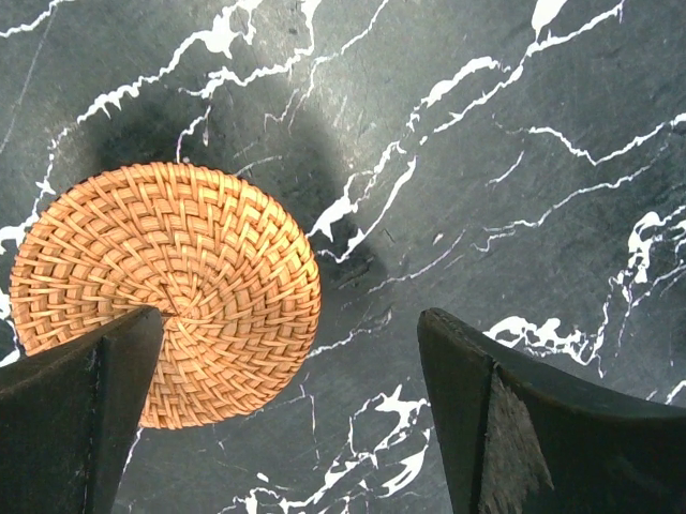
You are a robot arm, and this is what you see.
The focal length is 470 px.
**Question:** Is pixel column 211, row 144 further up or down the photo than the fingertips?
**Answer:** up

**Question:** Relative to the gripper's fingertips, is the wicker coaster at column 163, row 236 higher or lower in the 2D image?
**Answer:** higher

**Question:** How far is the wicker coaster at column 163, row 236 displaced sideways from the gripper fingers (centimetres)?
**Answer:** 3.9 centimetres left

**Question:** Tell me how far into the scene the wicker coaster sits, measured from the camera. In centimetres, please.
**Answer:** 14.8 centimetres

